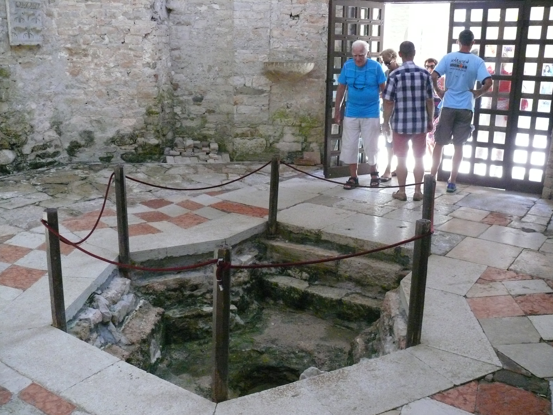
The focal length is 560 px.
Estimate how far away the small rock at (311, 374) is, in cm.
297.4
